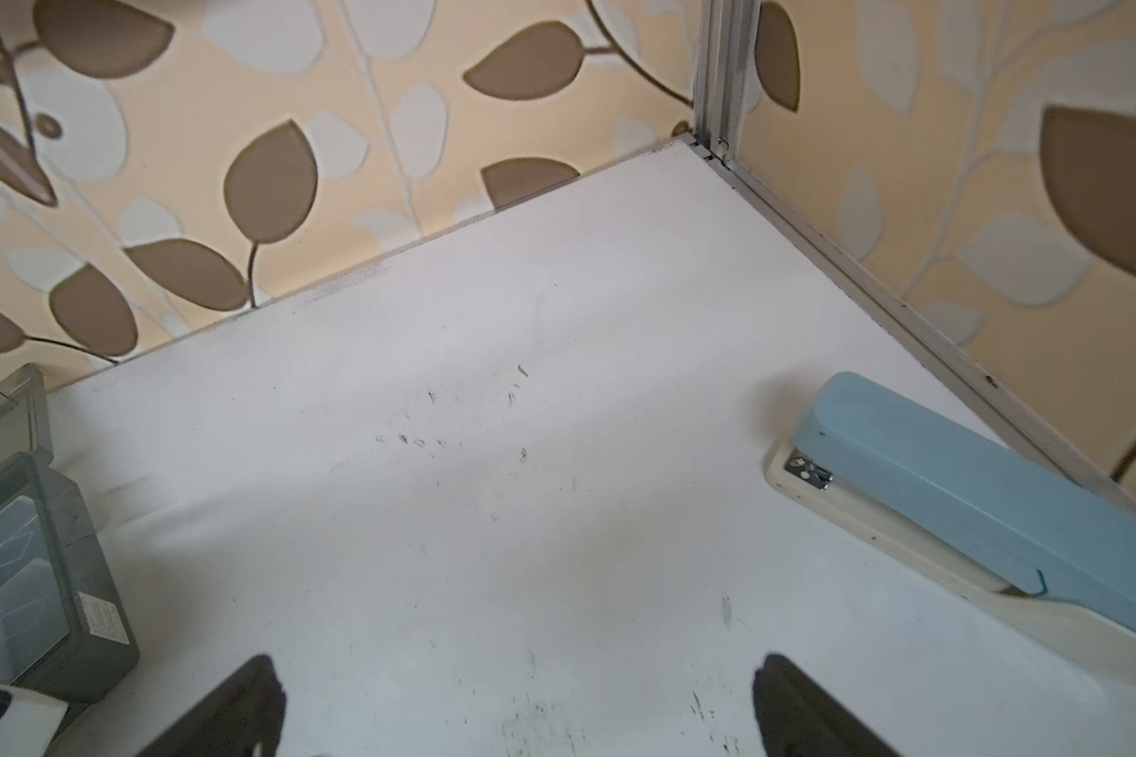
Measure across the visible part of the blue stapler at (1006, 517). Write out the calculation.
Real span: about 6.4 cm
Opposite edges: (964, 597), (1034, 464)
Span in pixels = sqrt((1034 - 964)^2 + (597 - 464)^2) = 150 px
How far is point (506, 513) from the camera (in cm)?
29.9
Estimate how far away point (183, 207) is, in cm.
44.0
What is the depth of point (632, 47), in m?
0.448
